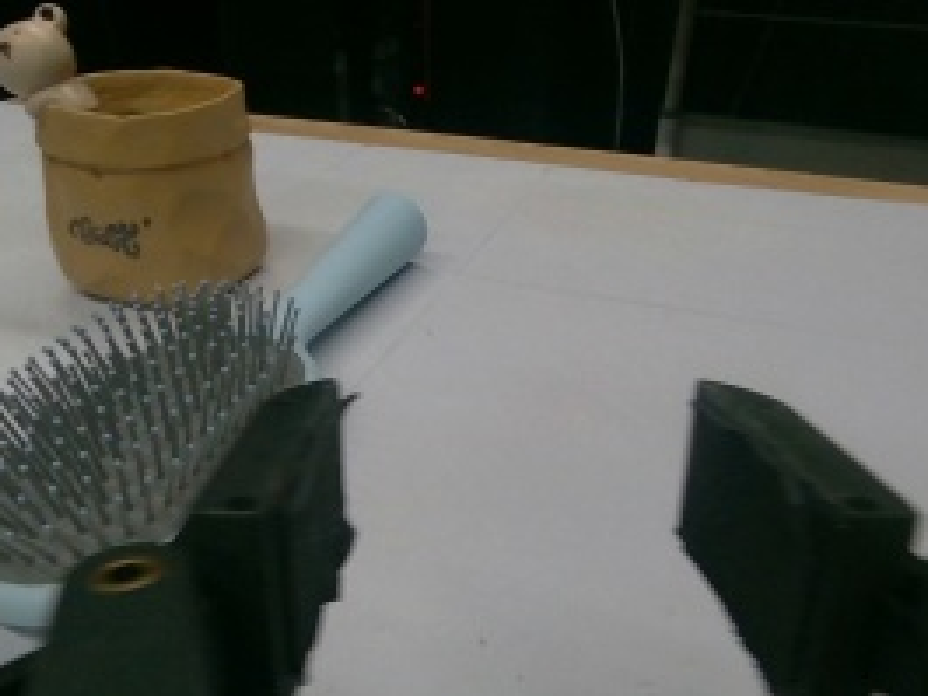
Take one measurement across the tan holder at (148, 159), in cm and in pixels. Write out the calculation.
Physical size: about 7.7 cm
Opposite edges: (47, 196), (251, 164)
Apparent size = sqrt((251 - 47)^2 + (196 - 164)^2) = 206 px
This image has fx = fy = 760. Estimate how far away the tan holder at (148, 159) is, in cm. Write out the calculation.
Distance from the camera = focal length * physical size / apparent size = 760 * 7.7 / 206 = 28.4 cm
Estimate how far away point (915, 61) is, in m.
1.382
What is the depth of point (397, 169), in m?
0.436
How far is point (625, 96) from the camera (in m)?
1.593
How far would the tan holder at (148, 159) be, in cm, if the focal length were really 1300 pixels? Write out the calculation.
Distance from the camera = focal length * physical size / apparent size = 1300 * 7.7 / 206 = 48.6 cm
